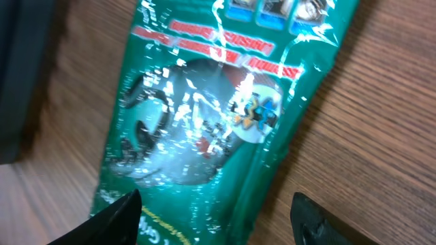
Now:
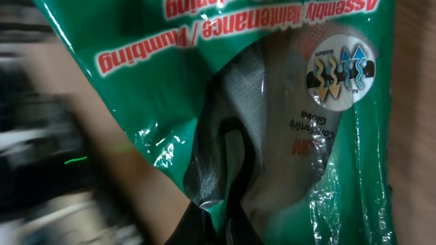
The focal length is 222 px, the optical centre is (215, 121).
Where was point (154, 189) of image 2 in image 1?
out of view
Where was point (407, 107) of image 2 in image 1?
out of view
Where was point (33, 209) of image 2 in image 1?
out of view
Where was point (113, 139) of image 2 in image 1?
out of view
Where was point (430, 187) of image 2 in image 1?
out of view
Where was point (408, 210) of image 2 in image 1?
out of view
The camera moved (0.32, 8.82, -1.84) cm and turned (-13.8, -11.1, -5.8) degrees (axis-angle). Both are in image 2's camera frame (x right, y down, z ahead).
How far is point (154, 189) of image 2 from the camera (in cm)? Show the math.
Same point in image 1: out of view, so can't triangulate
Estimated depth ~ 28.5 cm
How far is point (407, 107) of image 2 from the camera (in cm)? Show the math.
Same point in image 1: out of view, so can't triangulate
Estimated depth ~ 12.0 cm
